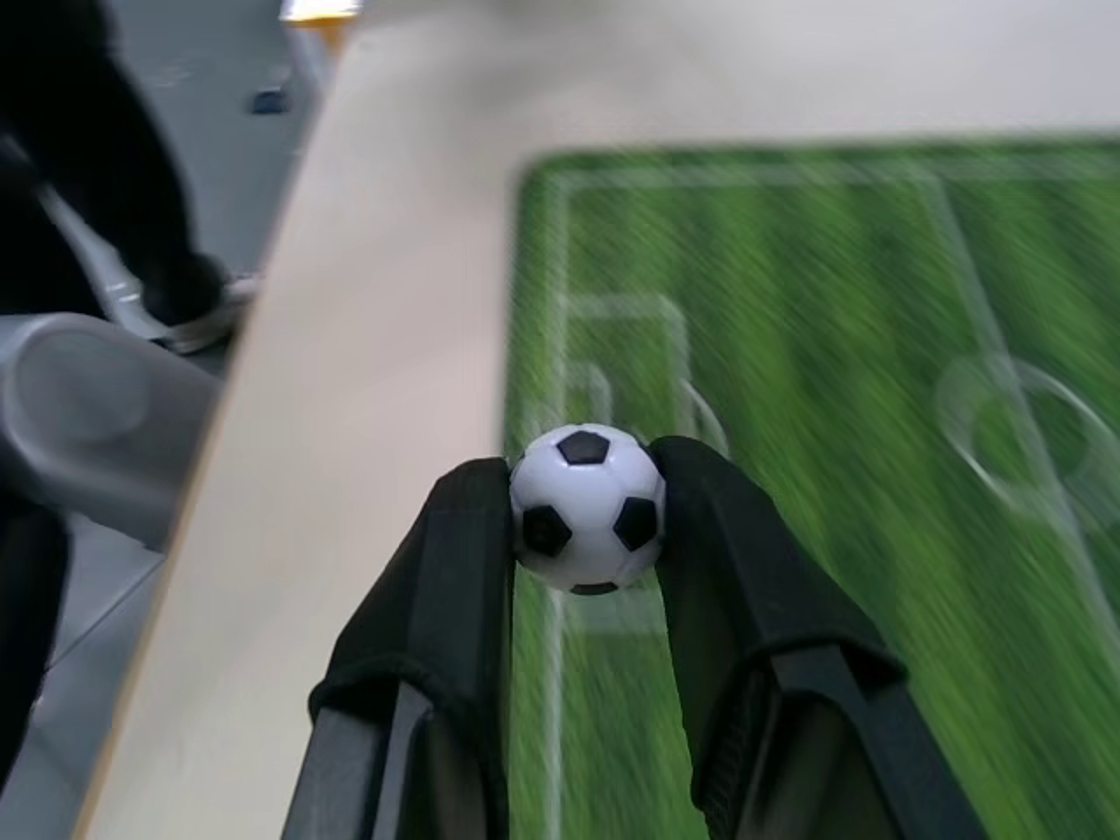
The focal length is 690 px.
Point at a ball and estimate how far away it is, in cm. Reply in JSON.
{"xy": [585, 482], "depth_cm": 8.5}
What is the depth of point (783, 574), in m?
0.066
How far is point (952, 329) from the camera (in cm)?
17.0
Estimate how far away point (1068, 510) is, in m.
0.145
